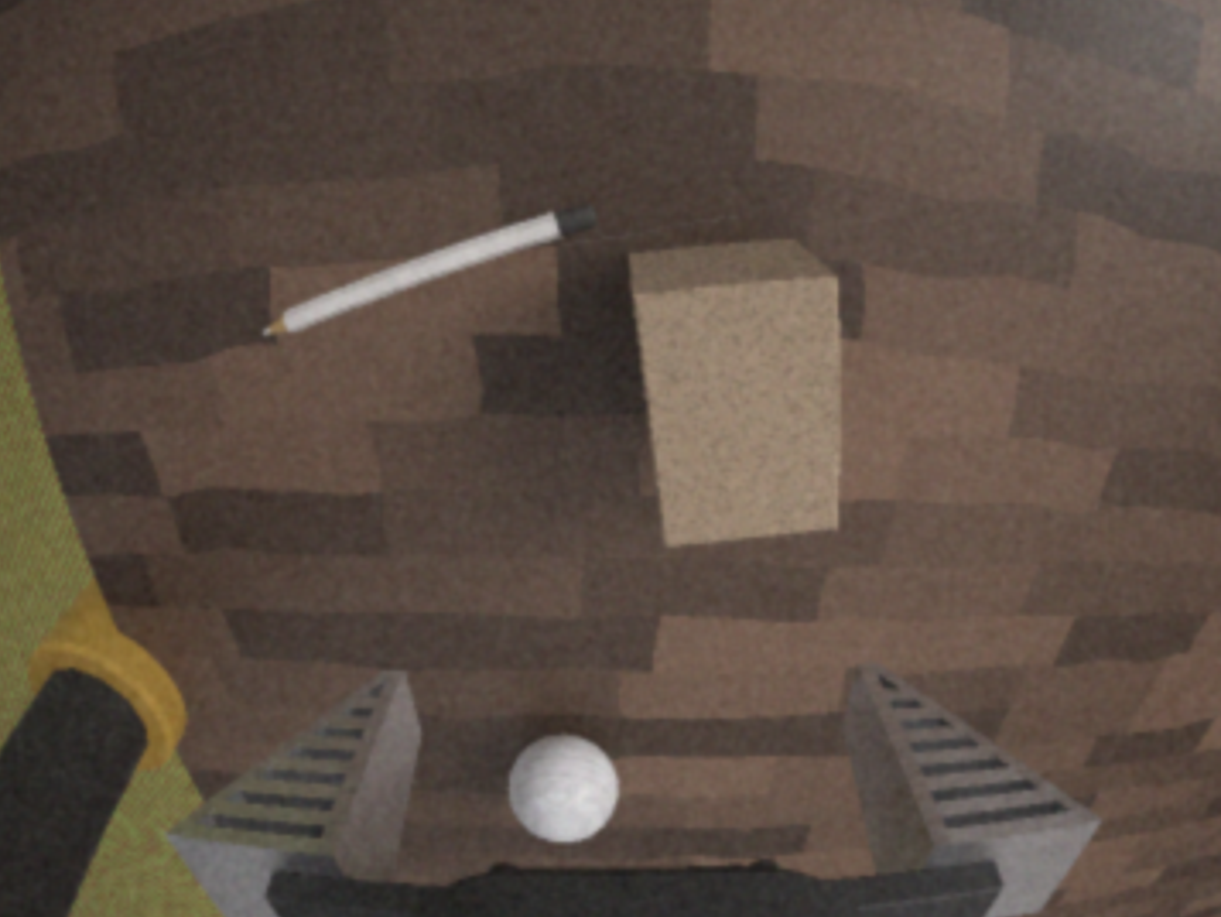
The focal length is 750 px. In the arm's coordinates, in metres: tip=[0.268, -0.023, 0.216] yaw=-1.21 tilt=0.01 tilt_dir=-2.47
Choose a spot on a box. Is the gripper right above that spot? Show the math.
Box: at (740, 388)
Spot straight below the gripper: (625, 435)
Gap right in the picture ≈ 0.028 m
Gap up in the picture ≈ 0.038 m
Picture right, in the arm's axes = (cos(yaw), sin(yaw)) = (cos(-1.21), sin(-1.21)) = (0.353, -0.936)
Picture up, in the arm's axes = (-sin(yaw), cos(yaw)) = (0.936, 0.353)
Move = gap right × picture right + gap up × picture up = 0.028 × (0.353, -0.936) + 0.038 × (0.936, 0.353) = (0.045, -0.013) m
New position = tip + move = (0.268, -0.023) + (0.045, -0.013) = (0.313, -0.036) m
Length of the move = √(0.045² + (-0.013)²) = 0.047 m
Lined up (within 0.02 m)? 0.047 ≥ 0.02, so no
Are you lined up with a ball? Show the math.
Ball: at (562, 788)
Spot straight below the gripper: (625, 435)
Gap right in the picture ≈ -0.028 m
Gap up in the picture ≈ -0.136 m
Picture right, in the arm's axes = (cos(yaw), sin(yaw)) = (cos(-1.21), sin(-1.21)) = (0.353, -0.936)
Picture up, in the arm's axes = (-sin(yaw), cos(yaw)) = (0.936, 0.353)
Move = gap right × picture right + gap up × picture up = -0.028 × (0.353, -0.936) + (-0.136) × (0.936, 0.353) = (-0.137, -0.022) m
New position = tip + move = (0.268, -0.023) + (-0.137, -0.022) = (0.131, -0.045) m
Length of the move = √((-0.137)² + (-0.022)²) = 0.139 m
Lined up (within 0.02 m)? 0.139 ≥ 0.02, so no
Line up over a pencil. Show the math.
Pencil: at (436, 265)
Spot straight below the gripper: (625, 435)
Gap right in the picture ≈ -0.056 m
Gap up in the picture ≈ 0.063 m
Picture right, in the arm's axes = (cos(yaw), sin(yaw)) = (cos(-1.21), sin(-1.21)) = (0.353, -0.936)
Picture up, in the arm's axes = (-sin(yaw), cos(yaw)) = (0.936, 0.353)
Move = gap right × picture right + gap up × picture up = -0.056 × (0.353, -0.936) + 0.063 × (0.936, 0.353) = (0.039, 0.075) m
New position = tip + move = (0.268, -0.023) + (0.039, 0.075) = (0.307, 0.052) m
Length of the move = √(0.039² + 0.075²) = 0.085 m
Lined up before moving (within 0.02 m)? 0.085 ≥ 0.02, so no
